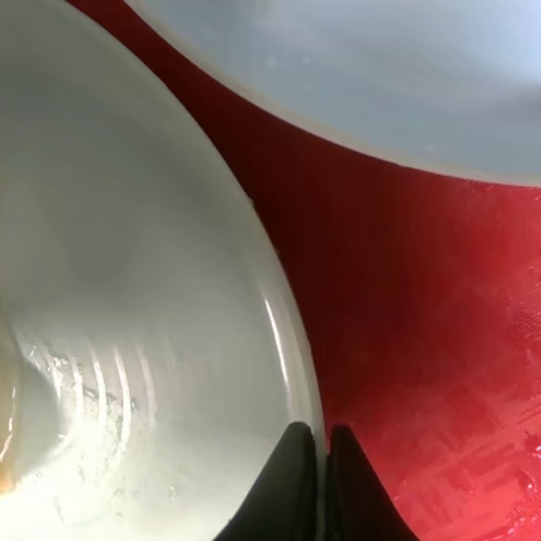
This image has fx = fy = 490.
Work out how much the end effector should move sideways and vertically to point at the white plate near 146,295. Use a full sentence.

The gripper is lined up with the white plate near 146,295 once it moves 1.5 inches to the left and 0.8 inches up.

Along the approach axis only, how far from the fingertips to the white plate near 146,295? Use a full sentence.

The white plate near 146,295 lies ahead of the gripper tips, along the gripper axis, by 1.1 inches.

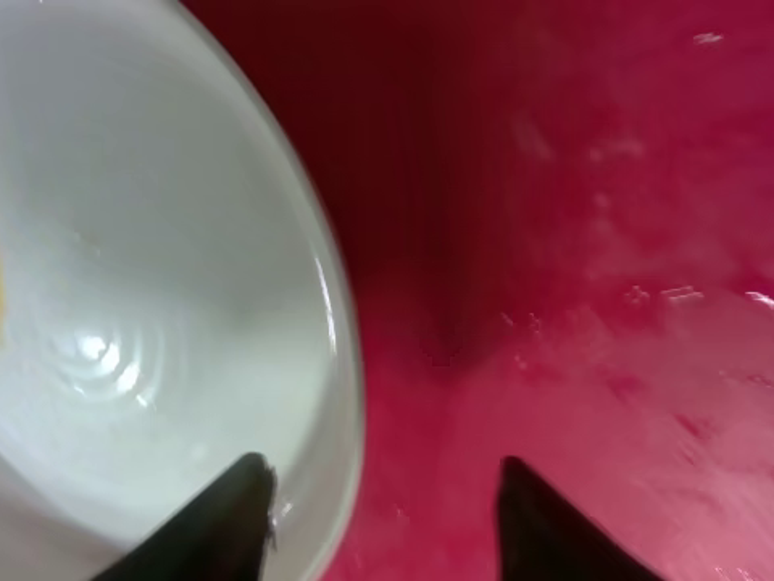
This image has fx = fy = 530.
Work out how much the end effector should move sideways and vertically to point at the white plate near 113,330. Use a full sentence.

The gripper is lined up with the white plate near 113,330 once it moves 2.9 inches to the left and 0.0 inches up.

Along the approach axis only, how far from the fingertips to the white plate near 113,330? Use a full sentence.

The white plate near 113,330 lies ahead of the gripper tips, along the gripper axis, by 2.1 inches.

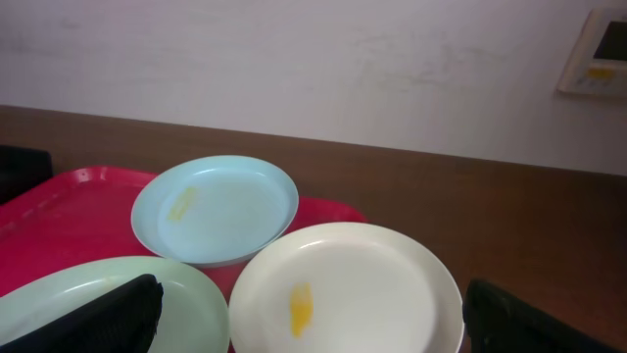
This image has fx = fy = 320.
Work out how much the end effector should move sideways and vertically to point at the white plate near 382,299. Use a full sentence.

The gripper is lined up with the white plate near 382,299 once it moves 2.4 inches to the right and 5.5 inches down.

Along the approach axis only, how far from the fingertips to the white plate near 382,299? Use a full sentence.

The white plate near 382,299 lies ahead of the gripper tips, along the gripper axis, by 5.3 inches.

